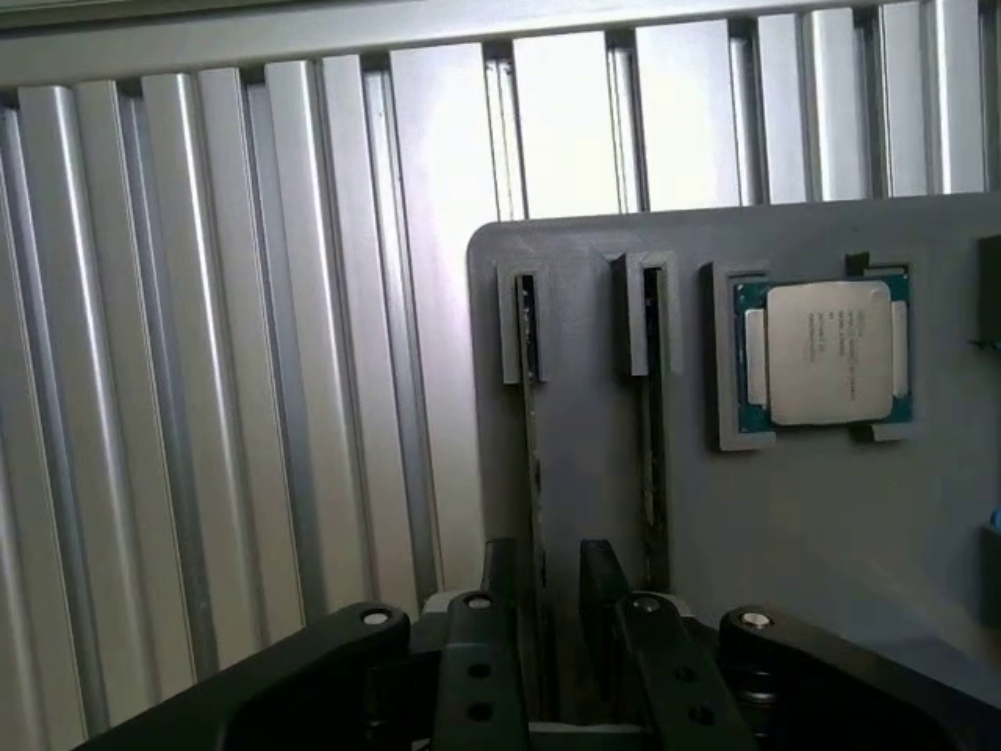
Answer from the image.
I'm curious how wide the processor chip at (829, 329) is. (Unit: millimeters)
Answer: 38
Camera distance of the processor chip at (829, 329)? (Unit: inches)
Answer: 7.1
